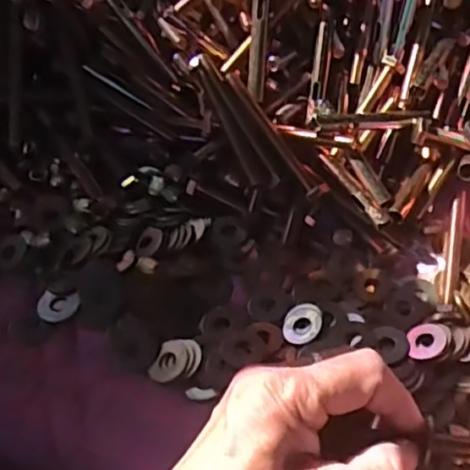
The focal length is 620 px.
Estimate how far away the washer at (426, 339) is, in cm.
35.6
